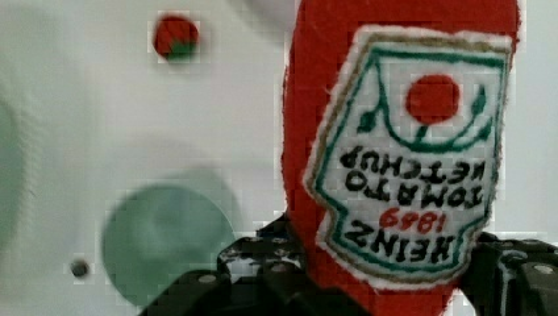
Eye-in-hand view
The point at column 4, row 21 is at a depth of 37 cm.
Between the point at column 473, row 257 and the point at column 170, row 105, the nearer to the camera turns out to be the point at column 473, row 257.
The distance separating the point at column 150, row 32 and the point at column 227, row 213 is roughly 18 cm.
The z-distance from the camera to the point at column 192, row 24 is 38 cm.
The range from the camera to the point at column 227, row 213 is 37 cm.
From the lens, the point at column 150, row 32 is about 38 cm away.
